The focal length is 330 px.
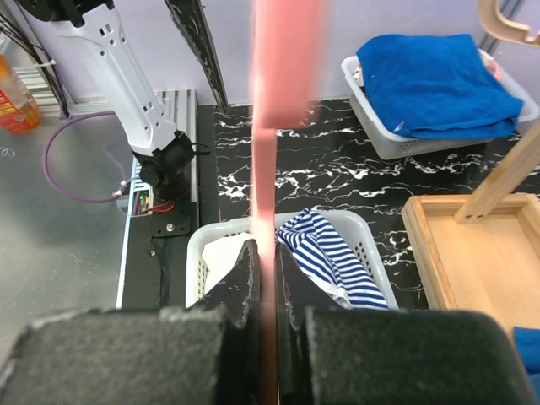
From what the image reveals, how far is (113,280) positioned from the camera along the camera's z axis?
540mm

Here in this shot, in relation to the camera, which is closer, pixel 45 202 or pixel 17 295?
pixel 17 295

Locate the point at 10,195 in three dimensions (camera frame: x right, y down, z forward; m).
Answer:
(-0.506, -0.021, 0.629)

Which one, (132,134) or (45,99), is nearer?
(132,134)

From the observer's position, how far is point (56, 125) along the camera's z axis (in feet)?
2.413

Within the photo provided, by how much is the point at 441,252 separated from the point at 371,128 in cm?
28.3

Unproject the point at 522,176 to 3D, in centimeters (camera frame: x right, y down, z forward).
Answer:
(38.3, -4.5, 50.1)

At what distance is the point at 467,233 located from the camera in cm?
60.2

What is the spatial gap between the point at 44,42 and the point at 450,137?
81.6 centimetres

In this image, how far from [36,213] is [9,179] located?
0.383 ft

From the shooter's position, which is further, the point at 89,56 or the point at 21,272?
the point at 21,272

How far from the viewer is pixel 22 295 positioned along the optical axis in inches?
20.51

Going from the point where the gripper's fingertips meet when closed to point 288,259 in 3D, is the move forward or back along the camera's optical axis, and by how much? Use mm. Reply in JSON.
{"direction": "back", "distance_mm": 30}

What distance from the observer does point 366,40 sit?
0.761 metres

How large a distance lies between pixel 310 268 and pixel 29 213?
1.799 feet

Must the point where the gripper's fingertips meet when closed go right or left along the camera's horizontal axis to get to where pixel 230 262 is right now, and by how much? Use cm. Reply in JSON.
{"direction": "left", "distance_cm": 5.6}

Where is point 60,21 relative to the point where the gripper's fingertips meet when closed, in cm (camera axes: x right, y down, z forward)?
(-23.3, -22.2, 21.0)

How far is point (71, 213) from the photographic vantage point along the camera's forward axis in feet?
2.001

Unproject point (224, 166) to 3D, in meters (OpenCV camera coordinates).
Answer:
(-0.100, -0.081, 0.683)

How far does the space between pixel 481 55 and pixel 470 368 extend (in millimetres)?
913

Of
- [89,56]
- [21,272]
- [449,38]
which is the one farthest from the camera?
[449,38]

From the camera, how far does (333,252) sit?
1.451 feet

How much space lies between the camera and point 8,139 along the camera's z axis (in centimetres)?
70.8

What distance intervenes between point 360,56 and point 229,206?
0.408 metres

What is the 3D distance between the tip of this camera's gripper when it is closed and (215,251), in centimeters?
32.7

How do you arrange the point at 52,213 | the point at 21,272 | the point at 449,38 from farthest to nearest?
1. the point at 449,38
2. the point at 52,213
3. the point at 21,272

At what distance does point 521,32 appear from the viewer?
29.9 centimetres
